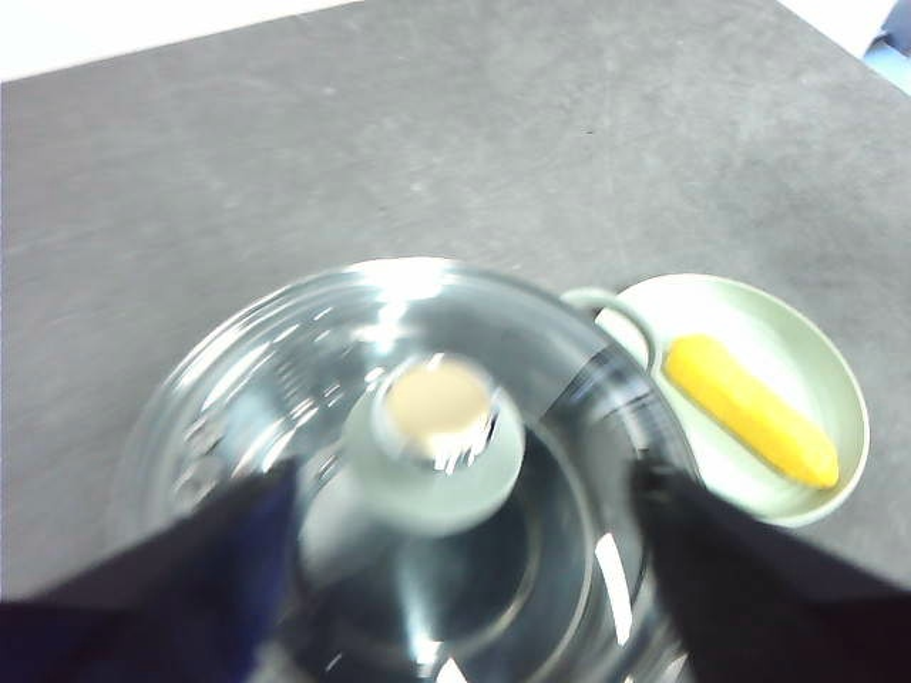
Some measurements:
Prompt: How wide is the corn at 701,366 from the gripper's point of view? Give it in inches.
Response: It's about 1.5 inches across.

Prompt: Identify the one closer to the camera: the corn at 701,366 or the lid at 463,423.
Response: The lid.

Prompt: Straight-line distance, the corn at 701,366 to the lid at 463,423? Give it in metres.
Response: 0.274 metres or so.

